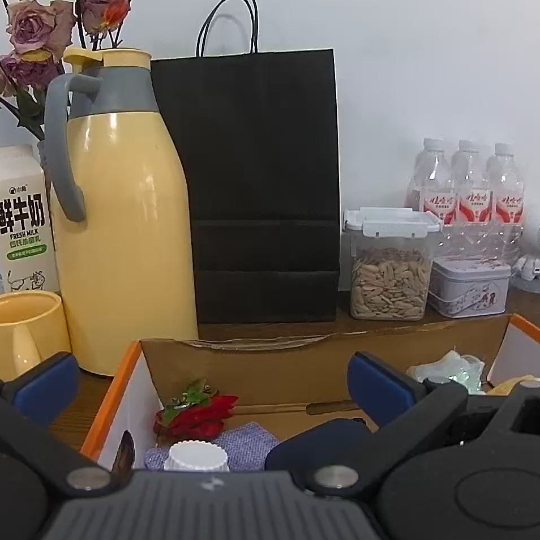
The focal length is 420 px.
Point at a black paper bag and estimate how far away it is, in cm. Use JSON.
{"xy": [249, 121], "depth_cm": 48.0}
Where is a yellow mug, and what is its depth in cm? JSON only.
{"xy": [20, 328], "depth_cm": 33.8}
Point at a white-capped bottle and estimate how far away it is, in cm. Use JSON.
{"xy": [470, 175], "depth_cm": 54.2}
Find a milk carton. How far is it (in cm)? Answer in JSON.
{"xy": [17, 213], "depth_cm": 46.0}
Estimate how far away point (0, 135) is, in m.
0.620
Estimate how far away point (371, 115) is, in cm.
56.3
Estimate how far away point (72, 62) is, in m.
0.341
